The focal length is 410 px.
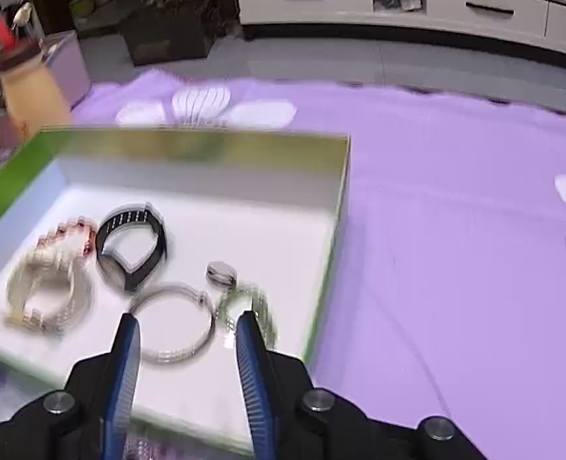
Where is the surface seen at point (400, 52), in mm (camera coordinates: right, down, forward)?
(543, -748, 1597)

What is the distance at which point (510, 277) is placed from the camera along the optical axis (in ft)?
0.88

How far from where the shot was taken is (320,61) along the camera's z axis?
61.59 inches

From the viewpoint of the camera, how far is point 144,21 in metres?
1.55

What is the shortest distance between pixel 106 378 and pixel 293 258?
21.3 centimetres

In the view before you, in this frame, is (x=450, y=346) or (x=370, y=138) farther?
(x=370, y=138)

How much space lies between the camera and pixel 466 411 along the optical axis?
0.675ft

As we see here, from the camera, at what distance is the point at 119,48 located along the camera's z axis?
194.6 centimetres

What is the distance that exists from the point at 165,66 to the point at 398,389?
5.761 ft

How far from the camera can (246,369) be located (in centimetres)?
10.4

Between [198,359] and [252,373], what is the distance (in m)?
0.15

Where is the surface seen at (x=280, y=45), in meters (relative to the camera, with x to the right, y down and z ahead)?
(0.019, -0.825, 1.709)

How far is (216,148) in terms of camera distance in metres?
0.30

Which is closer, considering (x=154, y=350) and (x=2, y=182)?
(x=154, y=350)

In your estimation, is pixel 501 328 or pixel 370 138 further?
pixel 370 138

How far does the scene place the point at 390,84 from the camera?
1.40 m

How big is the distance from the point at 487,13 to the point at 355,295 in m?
1.75
